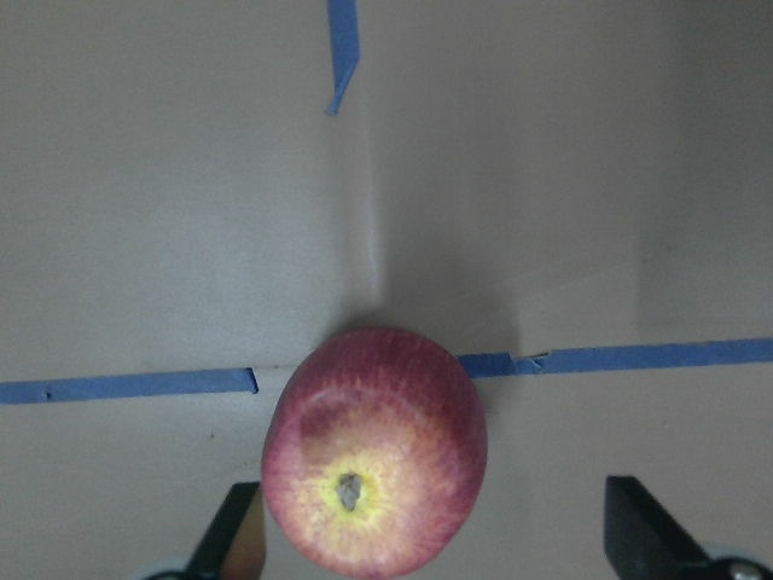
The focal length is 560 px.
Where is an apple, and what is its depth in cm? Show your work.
Location: (375, 465)
Edges: (272, 418), (479, 488)
Span in pixels = √((479 - 272)² + (488 - 418)²) = 219 px
Physical span ≈ 6.7 cm
Depth = focal length · physical span / span in pixels = 560 · 6.7 / 219 = 17.1 cm
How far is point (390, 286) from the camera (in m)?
0.21
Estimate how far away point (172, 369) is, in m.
0.23
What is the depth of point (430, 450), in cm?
16.0
